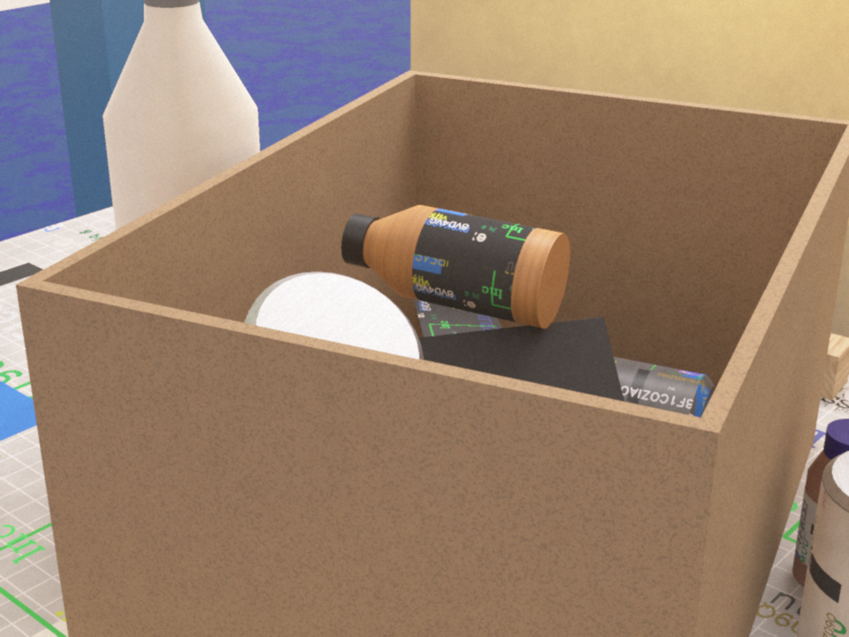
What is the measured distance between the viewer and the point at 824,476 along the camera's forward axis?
2.001 ft

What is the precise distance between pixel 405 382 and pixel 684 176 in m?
0.394

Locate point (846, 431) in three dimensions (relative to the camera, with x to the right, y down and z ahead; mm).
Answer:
(226, 60, 674)

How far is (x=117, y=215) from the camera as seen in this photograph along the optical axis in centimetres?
73.2

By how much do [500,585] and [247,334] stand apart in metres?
0.139

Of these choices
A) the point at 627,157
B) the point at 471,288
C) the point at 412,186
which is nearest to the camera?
the point at 471,288

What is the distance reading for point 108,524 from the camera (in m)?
0.572

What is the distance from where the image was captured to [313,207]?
75.6 cm

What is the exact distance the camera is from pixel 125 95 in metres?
0.700

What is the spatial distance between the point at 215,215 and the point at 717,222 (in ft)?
1.097

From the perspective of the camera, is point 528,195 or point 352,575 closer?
point 352,575

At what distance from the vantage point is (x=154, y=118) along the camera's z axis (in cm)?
69.0

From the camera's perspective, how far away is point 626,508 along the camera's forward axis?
45.3 cm

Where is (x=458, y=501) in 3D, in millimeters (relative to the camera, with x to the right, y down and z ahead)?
(13, 70, 483)

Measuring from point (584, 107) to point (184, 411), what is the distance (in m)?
0.396

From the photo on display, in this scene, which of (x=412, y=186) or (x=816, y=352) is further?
(x=412, y=186)

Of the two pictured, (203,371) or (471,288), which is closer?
(203,371)

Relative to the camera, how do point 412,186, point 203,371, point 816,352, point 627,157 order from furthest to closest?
point 412,186
point 627,157
point 816,352
point 203,371

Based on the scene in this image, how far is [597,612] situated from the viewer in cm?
47.7

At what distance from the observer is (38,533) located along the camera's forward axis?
749 mm

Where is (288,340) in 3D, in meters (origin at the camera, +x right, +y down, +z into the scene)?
(-0.053, 0.008, 0.489)

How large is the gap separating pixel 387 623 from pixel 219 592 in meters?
0.084

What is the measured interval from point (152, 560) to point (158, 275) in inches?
5.51
